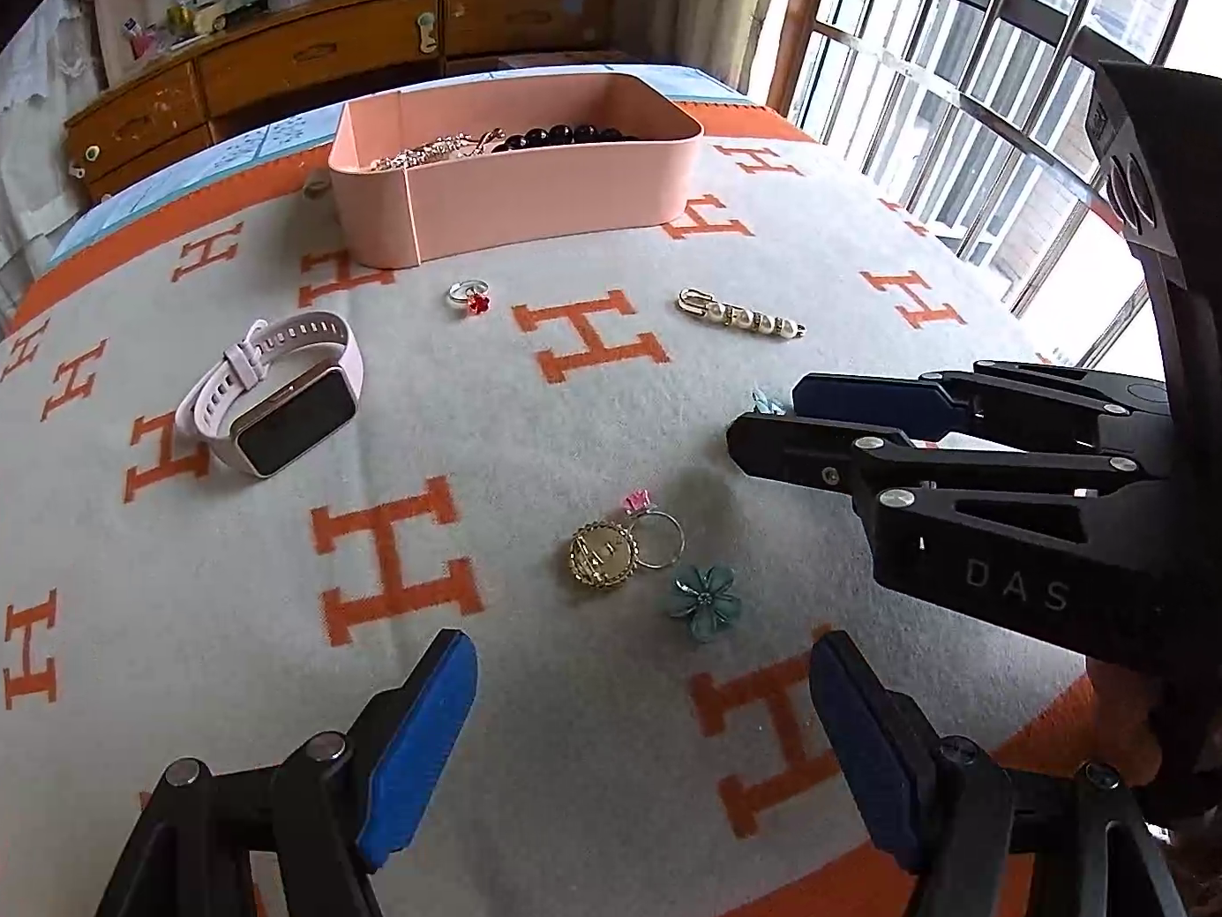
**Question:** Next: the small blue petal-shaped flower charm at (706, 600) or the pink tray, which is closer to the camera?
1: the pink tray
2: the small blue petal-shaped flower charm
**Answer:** 2

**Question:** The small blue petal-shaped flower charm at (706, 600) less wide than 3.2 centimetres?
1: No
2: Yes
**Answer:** 2

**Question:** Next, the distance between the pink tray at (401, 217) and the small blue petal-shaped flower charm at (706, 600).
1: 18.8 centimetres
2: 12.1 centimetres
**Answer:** 1

